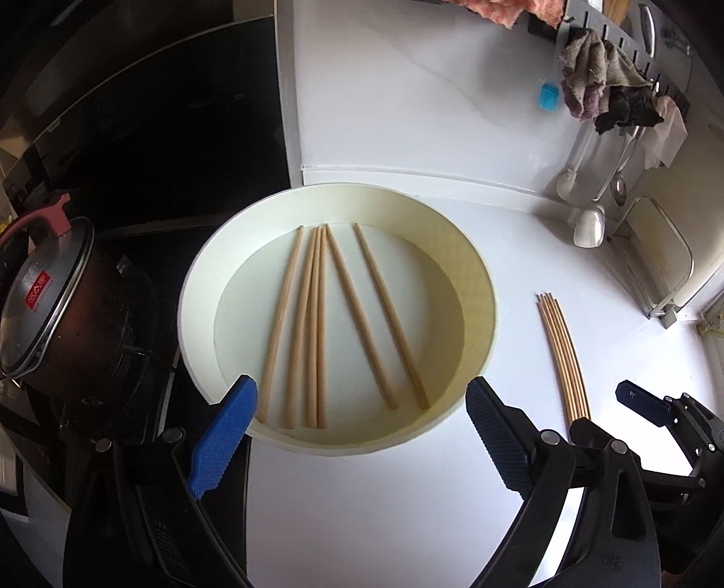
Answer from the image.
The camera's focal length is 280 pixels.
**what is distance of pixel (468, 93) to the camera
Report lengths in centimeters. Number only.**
29

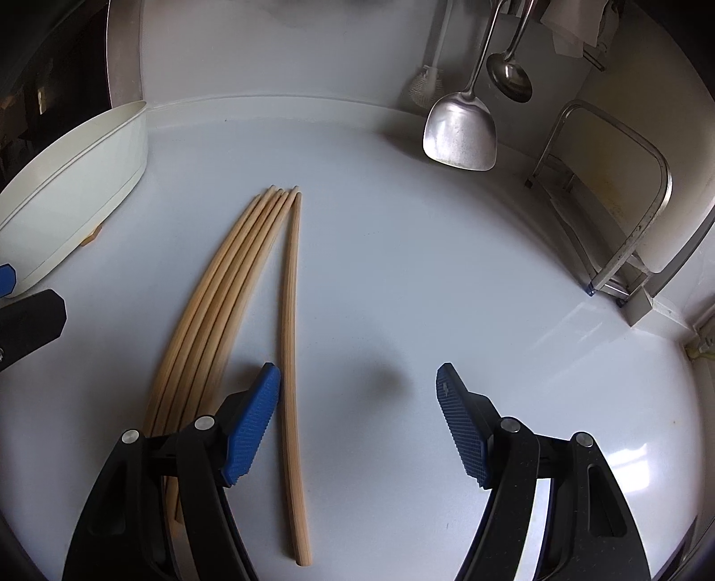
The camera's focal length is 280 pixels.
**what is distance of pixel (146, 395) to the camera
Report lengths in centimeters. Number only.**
10

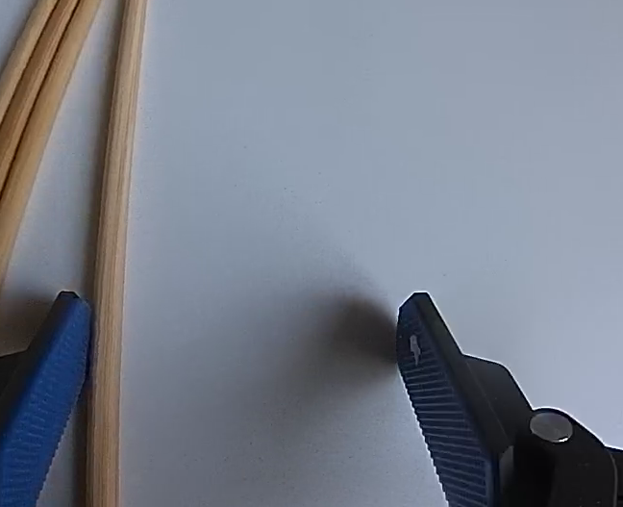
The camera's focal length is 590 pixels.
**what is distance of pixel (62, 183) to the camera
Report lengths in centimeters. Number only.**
13

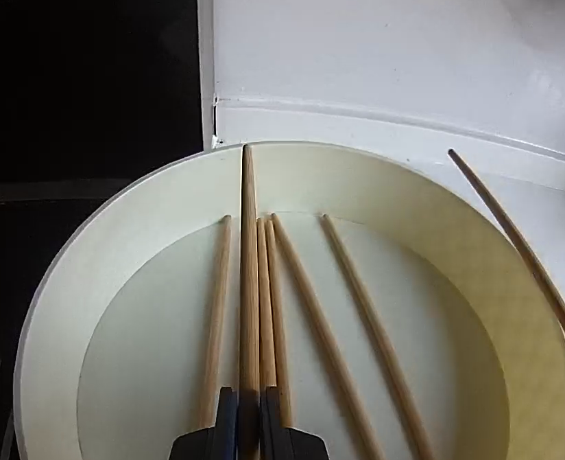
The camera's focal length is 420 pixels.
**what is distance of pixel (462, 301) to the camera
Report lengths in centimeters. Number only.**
27

